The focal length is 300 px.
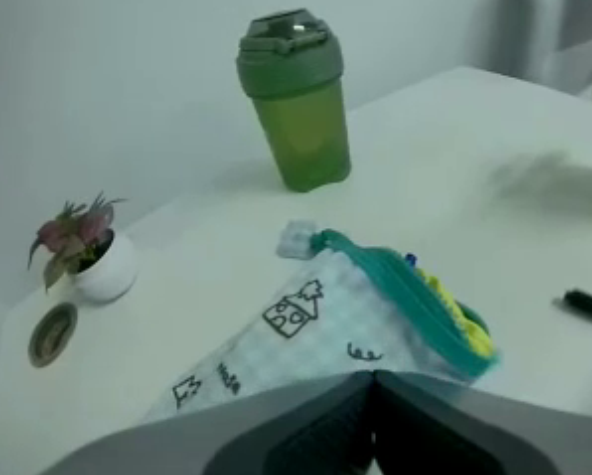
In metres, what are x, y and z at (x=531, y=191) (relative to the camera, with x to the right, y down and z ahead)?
(0.204, -0.040, 0.209)

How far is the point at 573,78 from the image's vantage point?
860mm

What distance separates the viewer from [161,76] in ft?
1.127

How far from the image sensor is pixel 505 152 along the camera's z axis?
0.843 ft

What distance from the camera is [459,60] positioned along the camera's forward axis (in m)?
0.544

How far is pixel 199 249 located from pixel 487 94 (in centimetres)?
44.5

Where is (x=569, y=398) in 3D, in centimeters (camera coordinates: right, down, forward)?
(13.5, 8.8, 10.4)

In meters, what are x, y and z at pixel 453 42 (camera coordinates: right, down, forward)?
(0.320, -0.425, 0.510)

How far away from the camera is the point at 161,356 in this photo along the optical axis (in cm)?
20.5

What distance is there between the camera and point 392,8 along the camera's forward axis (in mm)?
417

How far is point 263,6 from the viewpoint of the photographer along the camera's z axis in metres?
0.346

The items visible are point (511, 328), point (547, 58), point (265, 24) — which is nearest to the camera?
point (511, 328)

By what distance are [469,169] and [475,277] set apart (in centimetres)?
13.1

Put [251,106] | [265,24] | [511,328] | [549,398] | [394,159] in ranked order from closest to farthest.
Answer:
1. [549,398]
2. [511,328]
3. [265,24]
4. [394,159]
5. [251,106]

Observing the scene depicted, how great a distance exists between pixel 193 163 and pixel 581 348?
461mm

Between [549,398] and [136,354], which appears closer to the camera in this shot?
[549,398]

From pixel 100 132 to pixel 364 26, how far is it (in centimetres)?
41.5

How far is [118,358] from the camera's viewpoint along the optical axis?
21.4 centimetres

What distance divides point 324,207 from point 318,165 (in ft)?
0.132

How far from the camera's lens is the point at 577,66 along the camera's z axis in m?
0.830

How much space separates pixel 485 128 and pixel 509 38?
588 mm

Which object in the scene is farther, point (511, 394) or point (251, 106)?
point (251, 106)
